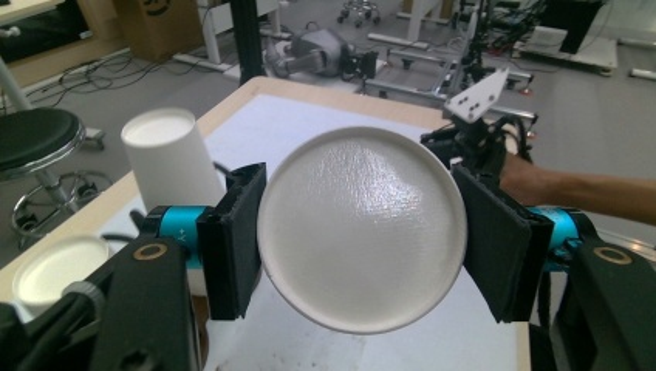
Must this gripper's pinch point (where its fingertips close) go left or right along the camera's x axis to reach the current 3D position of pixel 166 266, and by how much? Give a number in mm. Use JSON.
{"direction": "left", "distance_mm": 41}

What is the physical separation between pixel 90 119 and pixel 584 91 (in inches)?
116.38

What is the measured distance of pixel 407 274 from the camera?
87mm

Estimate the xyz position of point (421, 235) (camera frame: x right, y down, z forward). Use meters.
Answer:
(0.024, 0.013, 0.087)

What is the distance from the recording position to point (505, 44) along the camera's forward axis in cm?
252.2

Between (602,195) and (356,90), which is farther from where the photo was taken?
(356,90)

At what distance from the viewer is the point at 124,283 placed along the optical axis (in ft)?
0.197

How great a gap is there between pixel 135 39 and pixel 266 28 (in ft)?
3.244

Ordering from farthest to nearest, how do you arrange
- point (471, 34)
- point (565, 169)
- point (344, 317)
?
point (471, 34) → point (565, 169) → point (344, 317)

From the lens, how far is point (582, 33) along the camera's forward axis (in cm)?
233.3

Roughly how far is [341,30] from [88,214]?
279.8 centimetres

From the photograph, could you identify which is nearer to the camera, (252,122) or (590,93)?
(252,122)

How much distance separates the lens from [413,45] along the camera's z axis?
2.592m

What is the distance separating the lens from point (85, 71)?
227.8 cm

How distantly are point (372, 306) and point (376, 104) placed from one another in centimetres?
65.6

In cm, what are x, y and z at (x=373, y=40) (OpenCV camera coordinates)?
(36.5, -116.3, 269.4)

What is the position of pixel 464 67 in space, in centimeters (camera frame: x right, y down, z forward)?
(71.1, -61.6, 174.0)

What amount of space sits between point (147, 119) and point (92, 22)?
110.57 inches

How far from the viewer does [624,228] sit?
1275mm

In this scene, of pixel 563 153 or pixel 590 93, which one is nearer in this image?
pixel 563 153

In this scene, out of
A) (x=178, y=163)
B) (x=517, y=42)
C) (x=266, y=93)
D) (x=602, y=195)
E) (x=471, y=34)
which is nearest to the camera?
(x=178, y=163)

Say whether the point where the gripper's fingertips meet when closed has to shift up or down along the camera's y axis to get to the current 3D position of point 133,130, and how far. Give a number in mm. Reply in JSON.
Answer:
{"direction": "up", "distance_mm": 48}

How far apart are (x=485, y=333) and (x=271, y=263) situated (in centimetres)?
33.4

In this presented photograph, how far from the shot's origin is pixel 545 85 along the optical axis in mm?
2167

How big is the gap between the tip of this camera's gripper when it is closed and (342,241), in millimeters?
28

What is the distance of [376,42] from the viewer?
2653 mm

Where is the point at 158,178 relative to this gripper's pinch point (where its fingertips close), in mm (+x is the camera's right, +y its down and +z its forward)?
(-139, -13, 143)
